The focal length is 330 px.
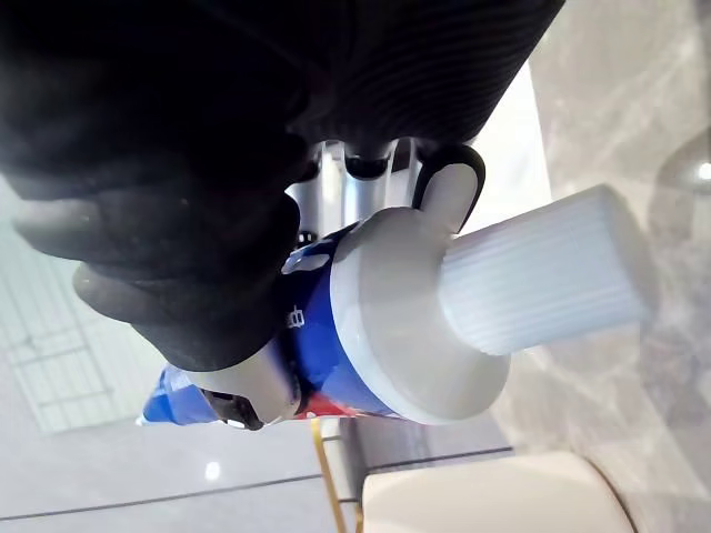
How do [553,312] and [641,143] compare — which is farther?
[641,143]

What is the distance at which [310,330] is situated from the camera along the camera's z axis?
0.085 metres

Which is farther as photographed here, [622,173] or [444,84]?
[622,173]

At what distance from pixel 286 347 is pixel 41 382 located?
0.960m

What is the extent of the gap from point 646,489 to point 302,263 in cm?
14.5

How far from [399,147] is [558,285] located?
2.92 inches

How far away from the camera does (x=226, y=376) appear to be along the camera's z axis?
7.7 centimetres

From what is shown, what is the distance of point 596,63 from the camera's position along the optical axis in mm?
103

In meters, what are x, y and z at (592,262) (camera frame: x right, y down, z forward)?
(0.043, -0.003, 0.059)

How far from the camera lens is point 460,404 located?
77mm

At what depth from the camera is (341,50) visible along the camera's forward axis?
0.162 ft

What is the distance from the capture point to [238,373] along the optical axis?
7.8 centimetres

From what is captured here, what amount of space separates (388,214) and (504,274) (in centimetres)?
2.9

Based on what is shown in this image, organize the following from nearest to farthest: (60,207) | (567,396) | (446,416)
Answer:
(60,207) → (446,416) → (567,396)

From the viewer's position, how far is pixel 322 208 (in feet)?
0.424

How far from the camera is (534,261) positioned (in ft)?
0.210

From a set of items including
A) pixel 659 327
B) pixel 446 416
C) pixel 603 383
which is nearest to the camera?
pixel 446 416

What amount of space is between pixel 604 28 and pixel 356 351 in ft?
0.386

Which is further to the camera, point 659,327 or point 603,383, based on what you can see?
point 603,383

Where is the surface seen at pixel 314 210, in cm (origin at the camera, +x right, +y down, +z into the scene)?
(-1.2, -2.5, 12.5)

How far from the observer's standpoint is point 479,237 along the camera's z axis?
73mm

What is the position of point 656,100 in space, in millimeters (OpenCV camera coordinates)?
(81, -46, 86)
